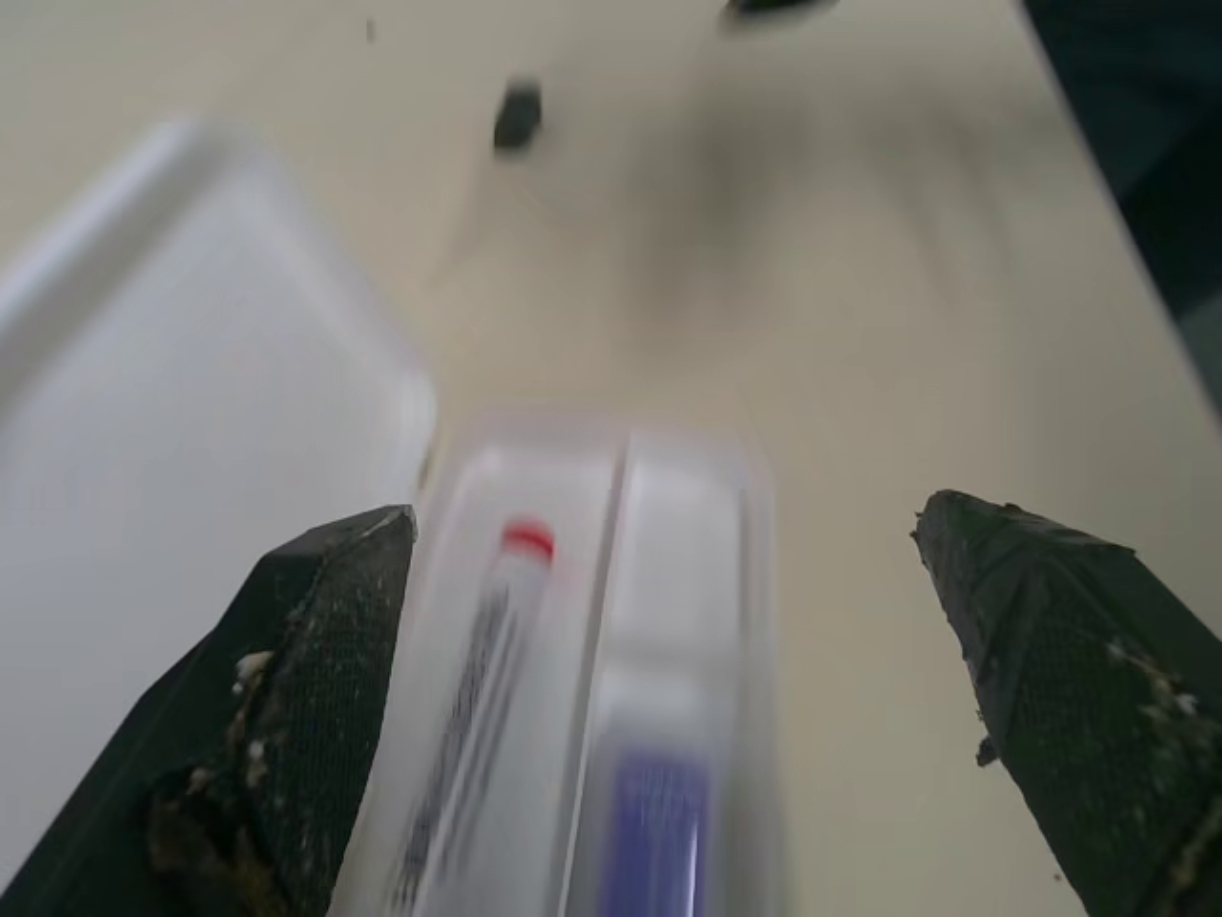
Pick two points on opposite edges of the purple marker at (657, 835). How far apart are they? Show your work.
Actual size ≈ 1.8 cm
Edge pixels: (612, 833), (703, 838)
Size in the image = √((703 - 612)² + (838 - 833)²) = 91 px
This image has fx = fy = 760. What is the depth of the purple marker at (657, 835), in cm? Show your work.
Depth = focal length · actual size / size in the image = 760 · 1.8 / 91 = 15.0 cm
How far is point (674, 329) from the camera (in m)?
0.254
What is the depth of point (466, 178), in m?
0.306
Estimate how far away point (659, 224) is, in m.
0.291
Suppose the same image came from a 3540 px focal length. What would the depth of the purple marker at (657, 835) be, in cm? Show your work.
Depth = focal length · actual size / size in the image = 3540 · 1.8 / 91 = 70.0 cm
